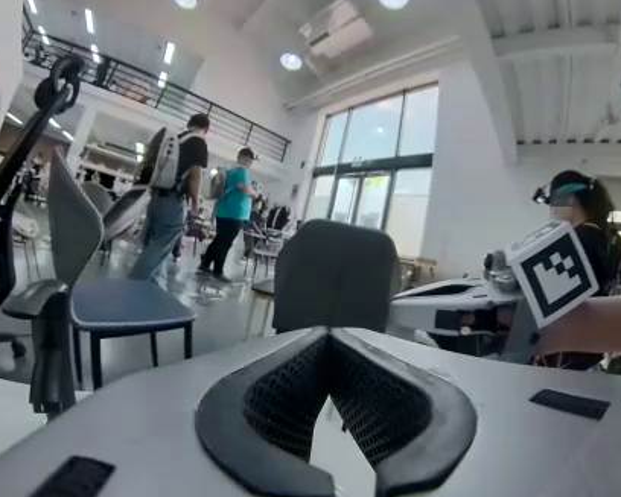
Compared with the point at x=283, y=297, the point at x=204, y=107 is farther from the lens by 3.67 m.
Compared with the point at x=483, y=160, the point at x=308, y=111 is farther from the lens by 2.99 m.
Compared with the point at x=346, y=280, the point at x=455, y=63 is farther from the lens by 2.17 m.
